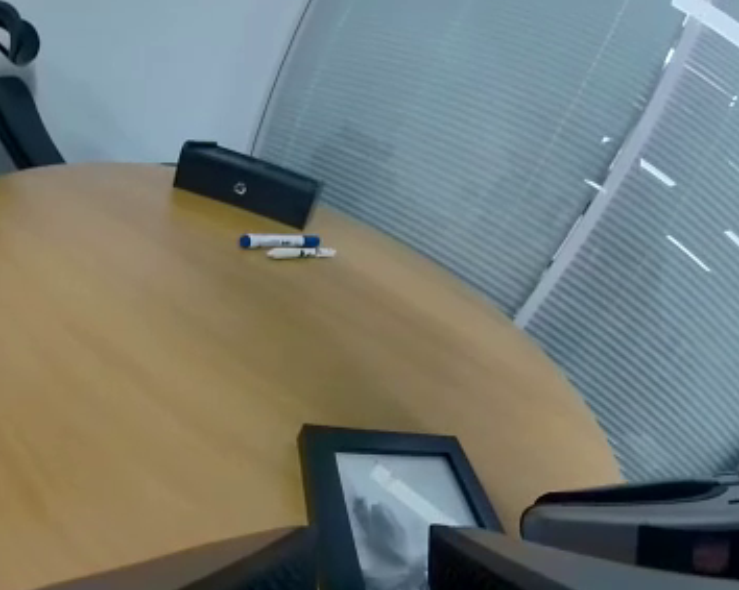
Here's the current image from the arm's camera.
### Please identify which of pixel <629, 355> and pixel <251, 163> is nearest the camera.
pixel <251, 163>

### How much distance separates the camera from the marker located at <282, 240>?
0.432m

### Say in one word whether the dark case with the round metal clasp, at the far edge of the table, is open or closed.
Closed

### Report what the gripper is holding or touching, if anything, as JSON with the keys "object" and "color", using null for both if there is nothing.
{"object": "picture frame", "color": "black"}

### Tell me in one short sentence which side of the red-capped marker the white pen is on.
There's no red-capped marker; the capped marker by the white pen is blue and white.

